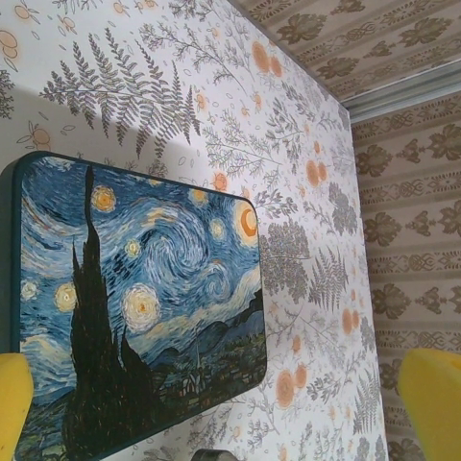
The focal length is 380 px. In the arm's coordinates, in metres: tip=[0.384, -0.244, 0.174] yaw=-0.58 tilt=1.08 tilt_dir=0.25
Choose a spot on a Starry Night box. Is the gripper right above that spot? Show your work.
Starry Night box: pixel (114, 276)
Going straight down, the gripper lands at: (49, 356)
Gap right in the picture ~ 0.027 m
Gap up in the picture ~ 0.033 m
Picture right, in the arm's axes = (cos(yaw), sin(yaw)) = (cos(-0.58), sin(-0.58)) = (0.836, -0.548)
Picture up, in the arm's axes = (-sin(yaw), cos(yaw)) = (0.548, 0.836)
Move = gap right * picture right + gap up * picture up = 0.027 * (0.836, -0.548) + 0.033 * (0.548, 0.836) = (0.041, 0.013) m
New position = tip + move = (0.384, -0.244) + (0.041, 0.013) = (0.425, -0.231) m
Distance to move = sqrt(0.041**2 + 0.013**2) = 0.043 m
Lined up (within 0.02 m)? 0.043 >= 0.02, so no
